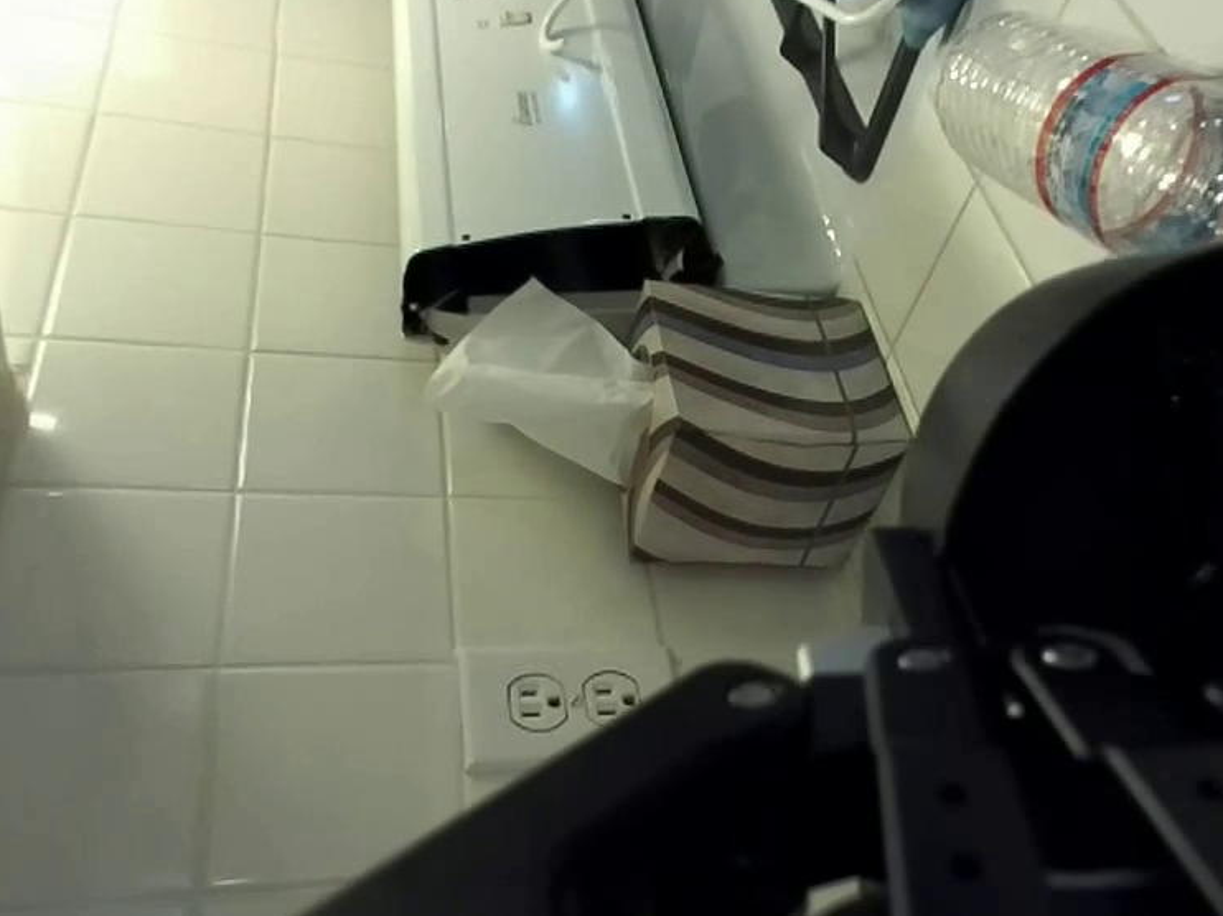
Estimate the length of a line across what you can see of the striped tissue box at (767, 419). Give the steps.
Real span ~ 14.8 cm
Opposite edges: (763, 562), (772, 297)
Span in pixels = sqrt((772 - 763)**2 + (562 - 297)**2) = 265 px
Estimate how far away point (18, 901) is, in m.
0.491
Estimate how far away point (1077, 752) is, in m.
0.110
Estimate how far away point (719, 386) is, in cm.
61.9
